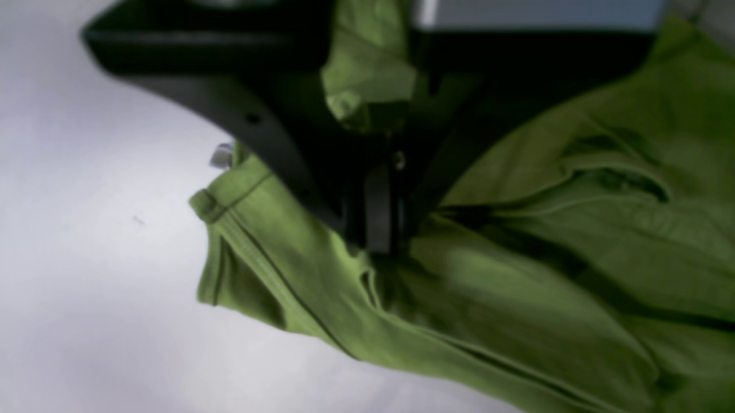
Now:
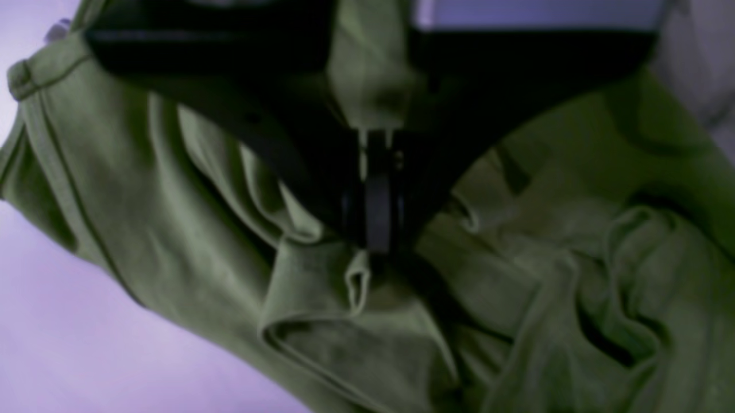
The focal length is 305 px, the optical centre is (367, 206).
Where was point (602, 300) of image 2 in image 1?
out of view
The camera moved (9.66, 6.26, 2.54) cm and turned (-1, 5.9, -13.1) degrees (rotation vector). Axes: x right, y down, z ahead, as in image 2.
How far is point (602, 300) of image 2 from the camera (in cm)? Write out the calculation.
In image 1: out of view, so can't triangulate
Estimated depth ≈ 12.4 cm
